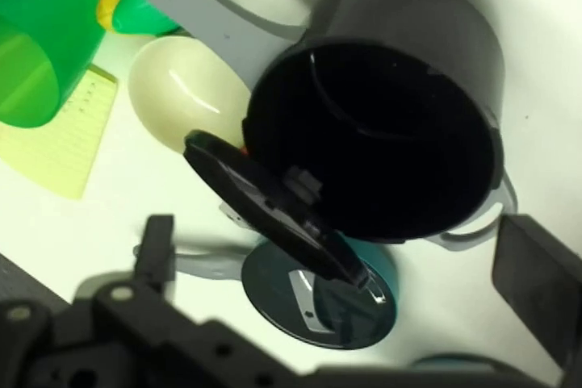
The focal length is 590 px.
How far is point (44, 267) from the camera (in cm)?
59.5
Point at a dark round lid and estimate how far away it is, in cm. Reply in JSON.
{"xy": [332, 314], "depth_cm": 42.7}
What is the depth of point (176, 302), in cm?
55.1
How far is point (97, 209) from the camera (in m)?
0.511
